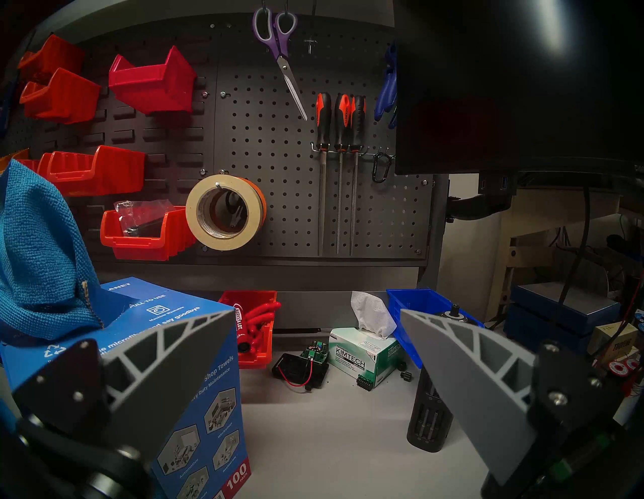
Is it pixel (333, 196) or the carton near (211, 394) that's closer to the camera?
carton near (211, 394)
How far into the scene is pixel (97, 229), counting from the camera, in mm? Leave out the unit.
453
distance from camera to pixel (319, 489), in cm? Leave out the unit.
24.8
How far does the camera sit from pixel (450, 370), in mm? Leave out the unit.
74
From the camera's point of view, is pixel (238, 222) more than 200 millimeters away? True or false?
true
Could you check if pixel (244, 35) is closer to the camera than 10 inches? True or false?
false
